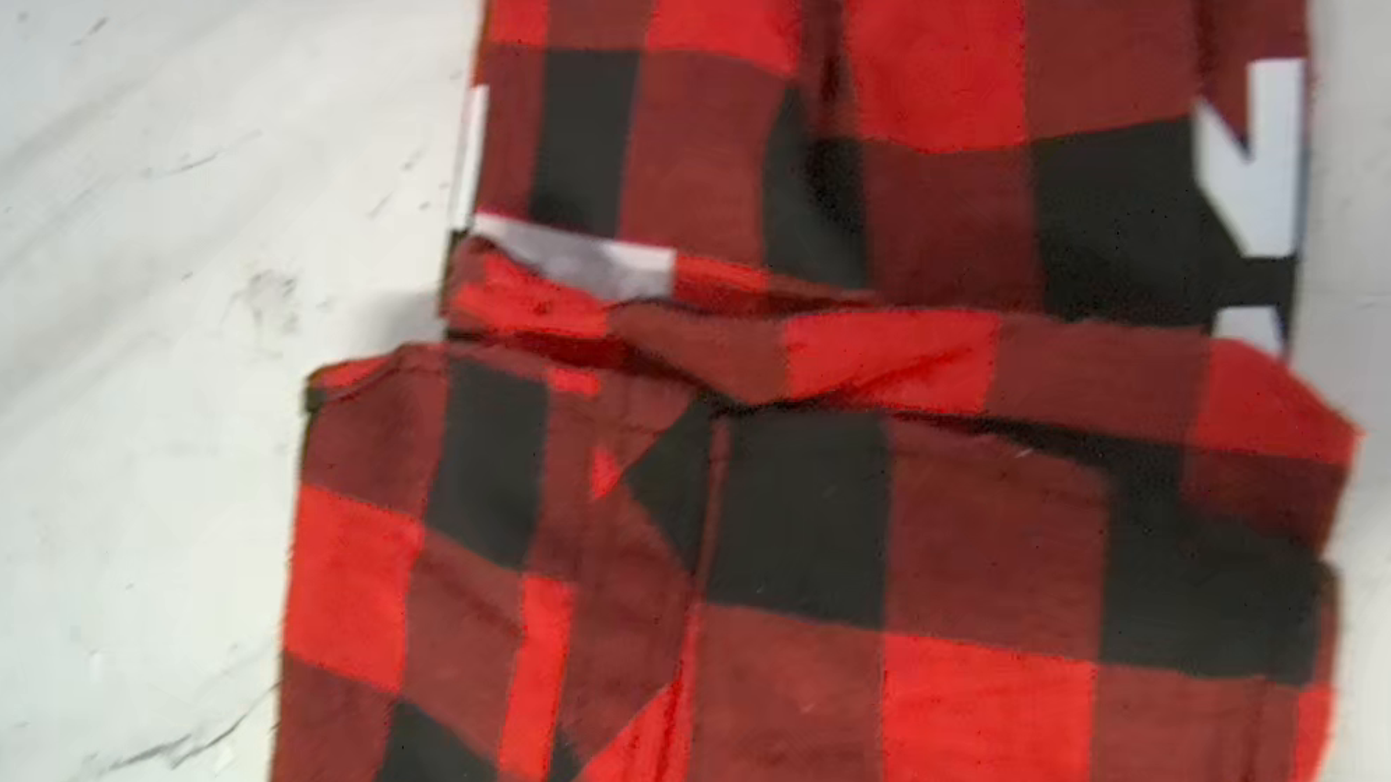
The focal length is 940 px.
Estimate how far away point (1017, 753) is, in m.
0.183
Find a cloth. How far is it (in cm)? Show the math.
Location: (806, 631)
Opposite edges: (297, 527), (1323, 537)
Apparent span = sqrt((1323 - 297)^2 + (537 - 527)^2) = 1026 px
Physical span: about 22.3 cm
Depth = focal length * physical span / apparent span = 940 * 22.3 / 1026 = 20.4 cm
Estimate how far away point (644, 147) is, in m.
0.206
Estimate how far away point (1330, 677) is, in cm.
17.2
